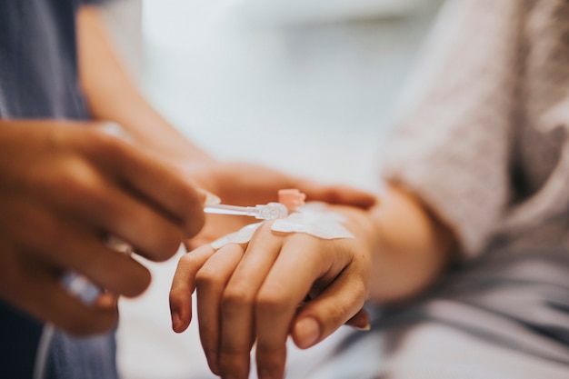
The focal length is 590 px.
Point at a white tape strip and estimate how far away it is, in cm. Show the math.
Position in the image: (295, 223)
Opposite edges: (212, 243), (344, 219)
Span in the image = sqrt((344 - 212)^2 + (243 - 219)^2) = 134 px
Actual span: about 8.0 cm
Distance = focal length * actual span / span in the image = 590 * 8.0 / 134 = 35.2 cm
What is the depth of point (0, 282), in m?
0.254
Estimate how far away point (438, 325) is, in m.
0.473
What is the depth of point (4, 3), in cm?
44.8
